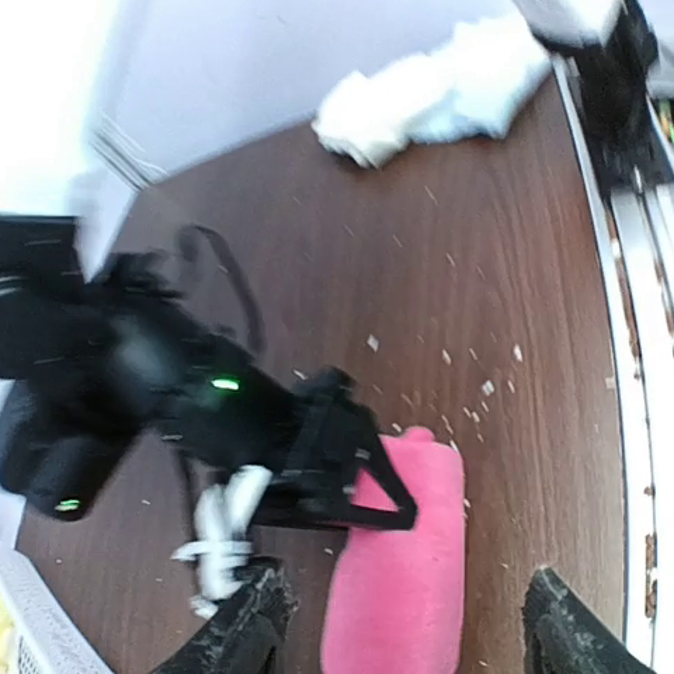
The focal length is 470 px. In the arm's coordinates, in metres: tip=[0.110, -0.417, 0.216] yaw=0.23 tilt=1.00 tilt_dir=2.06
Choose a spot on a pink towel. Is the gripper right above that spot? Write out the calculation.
Pink towel: at (396, 589)
Going straight down, the gripper lands at: (525, 593)
Error right in the picture ≈ -0.064 m
Error up in the picture ≈ 0.006 m
Picture right, in the arm's axes = (cos(yaw), sin(yaw)) = (cos(0.23), sin(0.23)) = (0.974, 0.228)
Picture up, in the arm's axes = (-sin(yaw), cos(yaw)) = (-0.228, 0.974)
Move = error right * picture right + error up * picture up = -0.064 * (0.974, 0.228) + 0.006 * (-0.228, 0.974) = (-0.064, -0.009) m
Target = tip + move = (0.110, -0.417) + (-0.064, -0.009) = (0.046, -0.426) m
Length of the move = sqrt((-0.064)^2 + (-0.009)^2) = 0.065 m
Lined up (within 0.02 m)? 0.065 >= 0.02, so no
